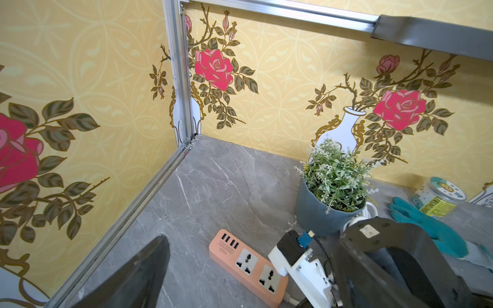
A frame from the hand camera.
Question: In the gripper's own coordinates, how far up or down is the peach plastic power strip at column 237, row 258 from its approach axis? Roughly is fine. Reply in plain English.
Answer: In the gripper's frame, the peach plastic power strip sits relative to its pointing line, up or down, at 24 cm down.

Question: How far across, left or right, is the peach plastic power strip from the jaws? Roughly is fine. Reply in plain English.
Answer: The arm's lateral step to align the jaws with the peach plastic power strip is 2 cm to the left.

